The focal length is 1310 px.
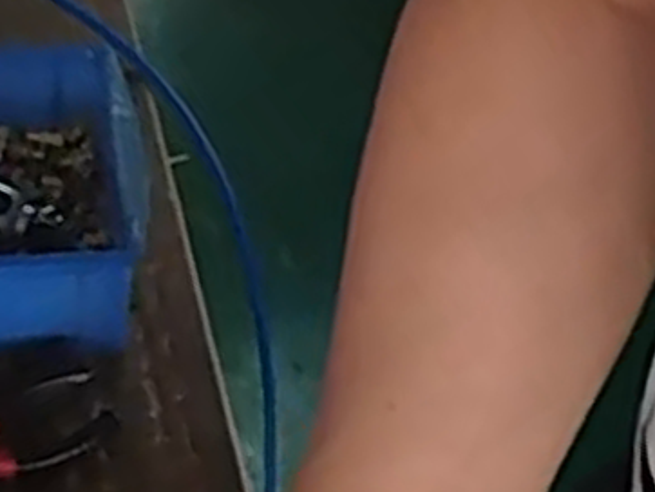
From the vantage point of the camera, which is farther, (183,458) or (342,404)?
(183,458)

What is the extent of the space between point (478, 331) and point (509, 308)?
0.037ft

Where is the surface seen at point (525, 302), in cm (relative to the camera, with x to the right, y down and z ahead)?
(5.6, 1.6, 38.1)

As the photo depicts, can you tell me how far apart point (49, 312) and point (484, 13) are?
381 mm

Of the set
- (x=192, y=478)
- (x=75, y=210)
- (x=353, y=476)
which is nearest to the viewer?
(x=353, y=476)

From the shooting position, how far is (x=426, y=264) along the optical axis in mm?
375

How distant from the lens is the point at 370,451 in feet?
1.23

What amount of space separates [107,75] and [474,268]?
0.47 meters

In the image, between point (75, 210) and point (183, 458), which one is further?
point (75, 210)

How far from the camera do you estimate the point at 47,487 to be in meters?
0.67

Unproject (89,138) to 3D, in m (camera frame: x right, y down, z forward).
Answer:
(-0.151, -0.068, 0.825)

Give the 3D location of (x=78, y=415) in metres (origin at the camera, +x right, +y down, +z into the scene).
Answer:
(-0.137, 0.094, 0.713)

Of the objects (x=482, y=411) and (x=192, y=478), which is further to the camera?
(x=192, y=478)

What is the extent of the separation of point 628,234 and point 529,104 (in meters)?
0.05

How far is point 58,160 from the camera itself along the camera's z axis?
2.678ft

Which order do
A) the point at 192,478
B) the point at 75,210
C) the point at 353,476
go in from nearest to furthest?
the point at 353,476, the point at 192,478, the point at 75,210

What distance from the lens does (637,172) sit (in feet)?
1.28

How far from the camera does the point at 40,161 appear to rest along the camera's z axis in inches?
32.32

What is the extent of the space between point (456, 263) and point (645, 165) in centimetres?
6.5

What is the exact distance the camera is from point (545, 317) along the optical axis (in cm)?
38.3

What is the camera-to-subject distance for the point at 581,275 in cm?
38.6

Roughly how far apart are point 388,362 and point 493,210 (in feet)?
0.17

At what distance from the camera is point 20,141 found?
2.708ft
